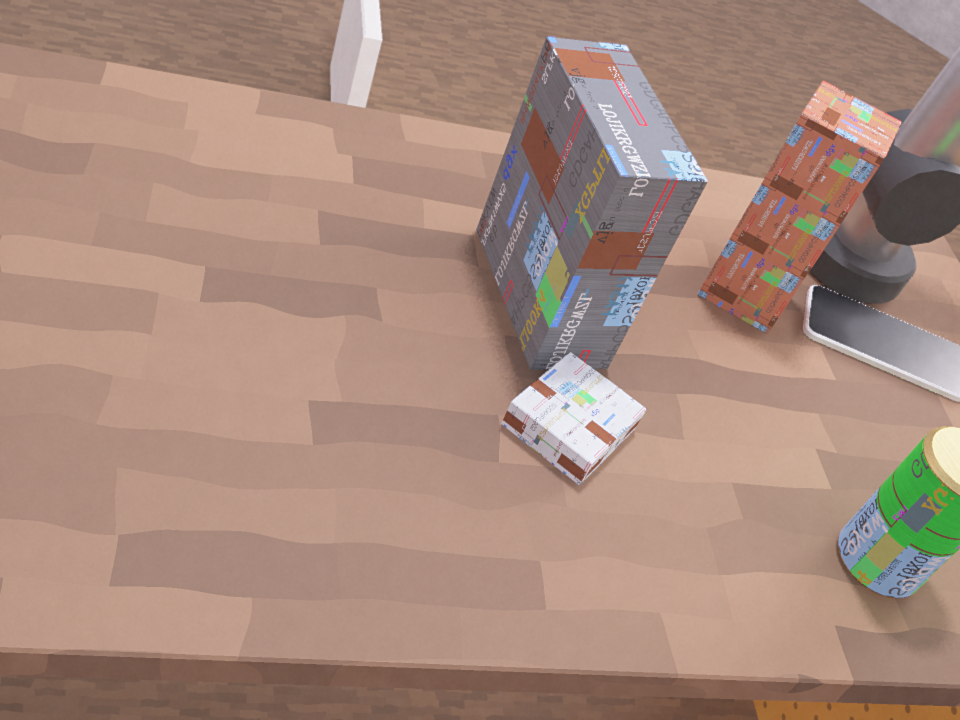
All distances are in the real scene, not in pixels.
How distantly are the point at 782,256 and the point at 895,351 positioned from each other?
160 millimetres

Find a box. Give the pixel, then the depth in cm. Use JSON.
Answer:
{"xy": [573, 417], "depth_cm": 79.3}

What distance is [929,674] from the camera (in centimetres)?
75.8

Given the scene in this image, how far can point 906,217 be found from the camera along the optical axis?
0.97m

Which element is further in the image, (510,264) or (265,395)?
(510,264)

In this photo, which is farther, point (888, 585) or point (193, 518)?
point (888, 585)

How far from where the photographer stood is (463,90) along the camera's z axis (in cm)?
251.1

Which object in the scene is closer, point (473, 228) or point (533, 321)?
point (533, 321)

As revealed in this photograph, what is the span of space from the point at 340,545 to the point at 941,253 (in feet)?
2.47

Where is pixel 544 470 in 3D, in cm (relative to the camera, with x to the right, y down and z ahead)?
(4.6, 7.9, 78.6)

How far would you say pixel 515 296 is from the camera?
87.5cm

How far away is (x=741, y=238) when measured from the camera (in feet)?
3.04

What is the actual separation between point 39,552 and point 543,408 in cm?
34.5

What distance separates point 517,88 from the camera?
258.3 centimetres

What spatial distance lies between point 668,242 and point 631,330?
149 millimetres

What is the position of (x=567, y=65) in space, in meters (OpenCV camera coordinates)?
(0.063, -0.212, 0.798)

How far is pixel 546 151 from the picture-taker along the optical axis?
2.692 feet

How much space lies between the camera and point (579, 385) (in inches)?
32.16
